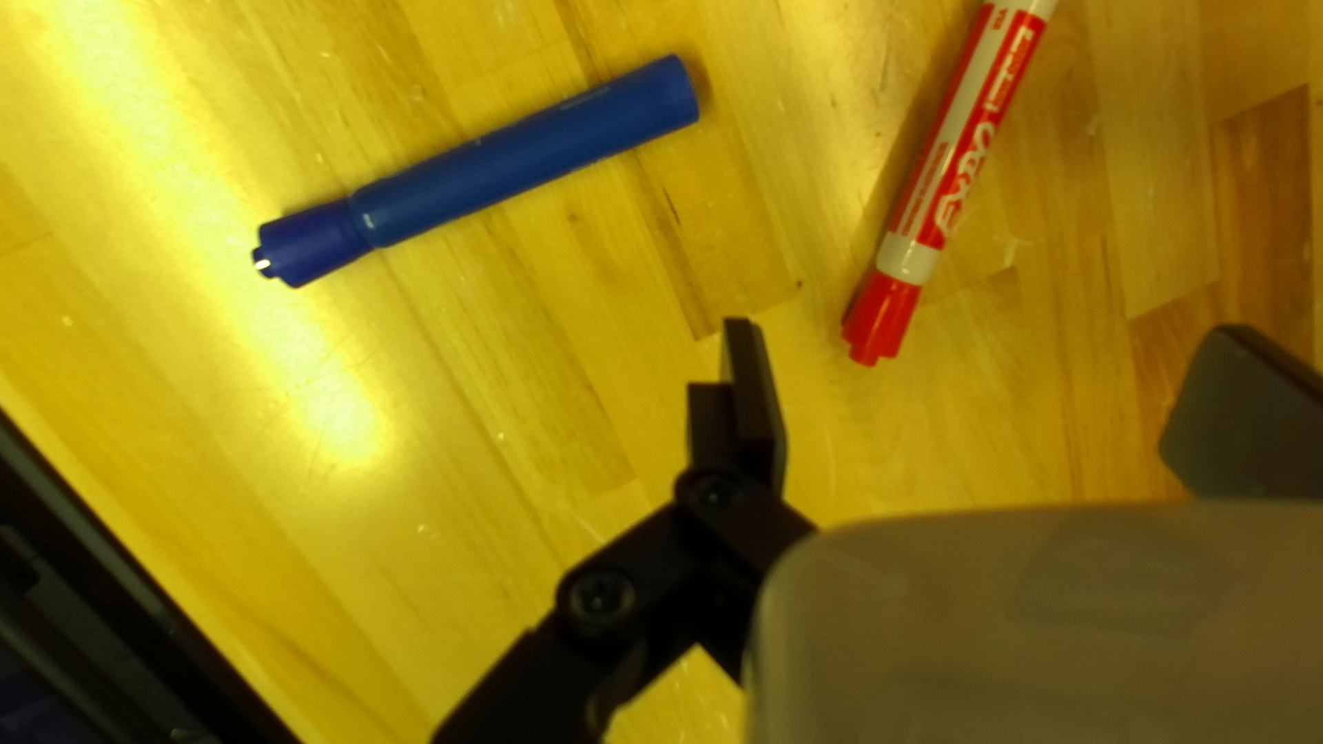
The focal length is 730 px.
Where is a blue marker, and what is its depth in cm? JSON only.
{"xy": [517, 164], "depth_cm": 18.4}
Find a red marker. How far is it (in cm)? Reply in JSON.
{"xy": [960, 158], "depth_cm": 20.4}
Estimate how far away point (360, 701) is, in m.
0.257
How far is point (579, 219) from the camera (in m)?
0.208
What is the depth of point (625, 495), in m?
0.244
